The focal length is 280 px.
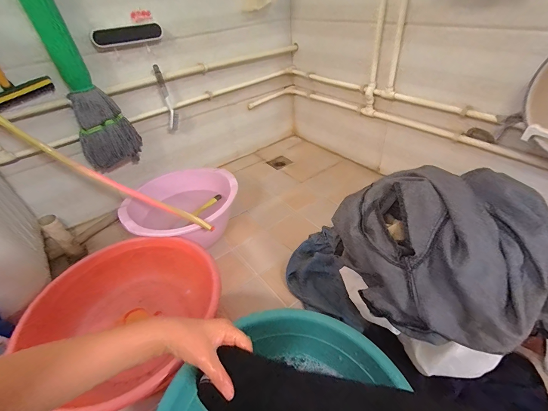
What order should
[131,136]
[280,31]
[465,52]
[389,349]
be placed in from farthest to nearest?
[280,31]
[131,136]
[465,52]
[389,349]

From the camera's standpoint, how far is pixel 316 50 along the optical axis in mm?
1371

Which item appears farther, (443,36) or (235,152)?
(235,152)

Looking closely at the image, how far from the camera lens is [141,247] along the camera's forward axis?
32.06 inches

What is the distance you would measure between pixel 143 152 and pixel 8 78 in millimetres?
453

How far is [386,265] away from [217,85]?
1.08m

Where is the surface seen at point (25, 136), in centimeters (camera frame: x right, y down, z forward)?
(-77.4, -21.5, 85.8)

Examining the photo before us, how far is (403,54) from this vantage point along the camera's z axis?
0.97 meters

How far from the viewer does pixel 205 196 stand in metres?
1.14

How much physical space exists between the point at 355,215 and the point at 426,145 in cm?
68.4

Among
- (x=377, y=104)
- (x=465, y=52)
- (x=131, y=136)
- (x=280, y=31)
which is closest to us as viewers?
(x=465, y=52)

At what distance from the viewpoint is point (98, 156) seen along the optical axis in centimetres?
98.8

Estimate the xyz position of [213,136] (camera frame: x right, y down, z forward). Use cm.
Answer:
(-29.6, -33.8, 134.3)

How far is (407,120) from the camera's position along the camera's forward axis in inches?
41.80

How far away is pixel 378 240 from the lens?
0.50 m

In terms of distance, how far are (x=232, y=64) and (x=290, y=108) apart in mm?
395

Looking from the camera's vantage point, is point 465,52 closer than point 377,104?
Yes

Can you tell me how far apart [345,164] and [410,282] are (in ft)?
3.06

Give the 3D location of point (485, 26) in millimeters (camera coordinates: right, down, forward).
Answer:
(586, -496, 763)

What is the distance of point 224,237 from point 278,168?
0.53 meters

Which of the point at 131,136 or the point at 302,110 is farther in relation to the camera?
the point at 302,110

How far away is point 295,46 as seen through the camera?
1382 mm

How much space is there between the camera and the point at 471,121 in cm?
87.5
